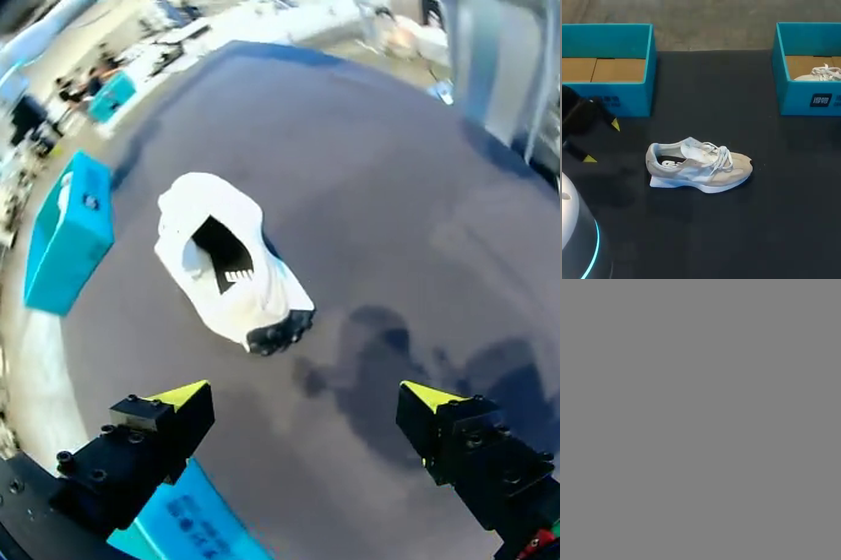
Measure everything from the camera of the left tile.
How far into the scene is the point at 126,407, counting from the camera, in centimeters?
~7.0 centimeters
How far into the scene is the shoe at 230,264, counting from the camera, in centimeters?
~29.6 centimeters
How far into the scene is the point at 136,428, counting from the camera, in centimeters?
~6.4 centimeters
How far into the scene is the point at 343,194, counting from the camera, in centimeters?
~31.0 centimeters
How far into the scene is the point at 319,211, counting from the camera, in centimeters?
~31.6 centimeters
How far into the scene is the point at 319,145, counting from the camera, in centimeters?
~34.8 centimeters
